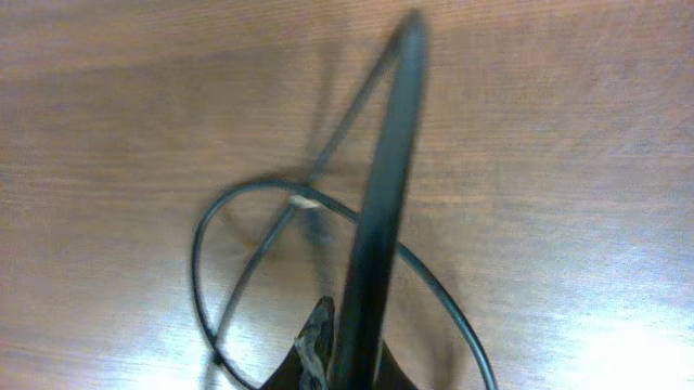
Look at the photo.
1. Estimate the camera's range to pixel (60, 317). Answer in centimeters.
32.2
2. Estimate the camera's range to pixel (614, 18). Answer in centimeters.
15.9
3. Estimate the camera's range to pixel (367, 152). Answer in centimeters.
20.6
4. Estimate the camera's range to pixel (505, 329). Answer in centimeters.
19.9
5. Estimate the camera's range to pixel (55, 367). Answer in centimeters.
33.8
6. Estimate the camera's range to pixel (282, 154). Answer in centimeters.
22.2
